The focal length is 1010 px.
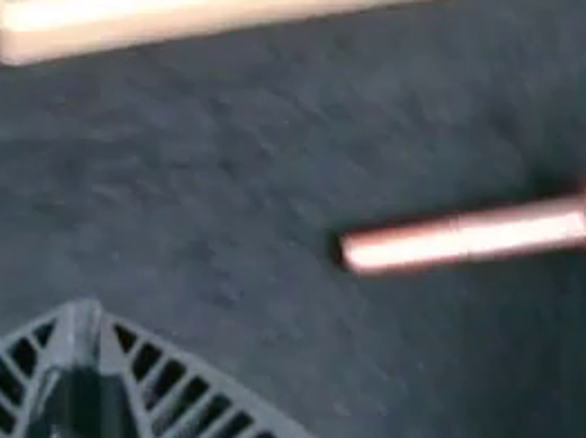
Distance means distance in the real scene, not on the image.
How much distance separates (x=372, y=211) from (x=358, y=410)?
0.155 ft

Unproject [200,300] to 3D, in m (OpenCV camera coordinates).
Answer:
(-0.021, 0.019, 0.234)

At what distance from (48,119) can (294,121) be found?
2.30 inches

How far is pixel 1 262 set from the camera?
0.736 ft

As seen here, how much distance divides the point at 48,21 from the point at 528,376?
0.140m

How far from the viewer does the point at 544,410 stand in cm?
25.2

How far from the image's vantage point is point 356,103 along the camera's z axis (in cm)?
24.8

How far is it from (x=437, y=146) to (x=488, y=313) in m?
0.042

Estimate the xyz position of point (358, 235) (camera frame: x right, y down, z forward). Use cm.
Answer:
(1.5, 0.4, 24.2)

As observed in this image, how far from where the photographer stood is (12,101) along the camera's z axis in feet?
0.755

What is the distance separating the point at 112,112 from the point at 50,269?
1.56 inches

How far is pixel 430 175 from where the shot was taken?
25.0 cm

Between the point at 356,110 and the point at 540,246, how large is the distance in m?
0.054

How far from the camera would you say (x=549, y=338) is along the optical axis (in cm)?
25.3

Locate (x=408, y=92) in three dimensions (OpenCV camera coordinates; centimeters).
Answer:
(2.8, -3.1, 25.0)

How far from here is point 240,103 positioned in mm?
242

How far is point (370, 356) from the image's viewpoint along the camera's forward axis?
0.800 ft

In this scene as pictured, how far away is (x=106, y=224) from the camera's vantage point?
0.230 metres
